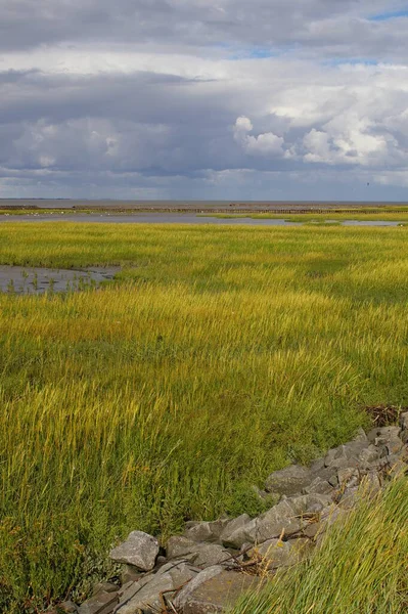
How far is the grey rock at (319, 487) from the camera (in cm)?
566.4
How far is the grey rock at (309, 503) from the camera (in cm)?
495.7
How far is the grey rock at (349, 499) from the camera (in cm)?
476.2
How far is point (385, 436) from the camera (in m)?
7.094
